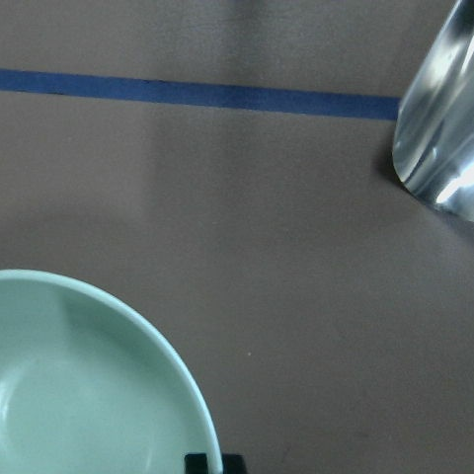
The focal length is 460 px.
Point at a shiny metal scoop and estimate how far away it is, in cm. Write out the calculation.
Position in the image: (441, 135)
Edge pixels: (440, 31), (440, 209)
Apparent size = 209 - 31 = 178 px
True size: about 7.1 cm
Distance from the camera = focal length * true size / apparent size = 460 * 7.1 / 178 = 18.3 cm
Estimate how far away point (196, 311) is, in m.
0.202
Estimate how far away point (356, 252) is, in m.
0.196
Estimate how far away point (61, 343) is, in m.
0.192
